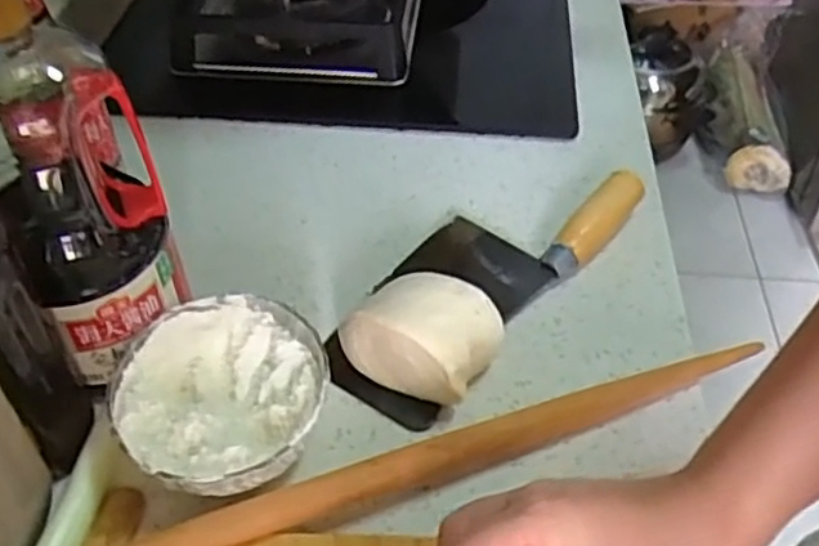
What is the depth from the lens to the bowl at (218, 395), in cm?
46.8
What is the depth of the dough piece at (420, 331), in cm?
50.3
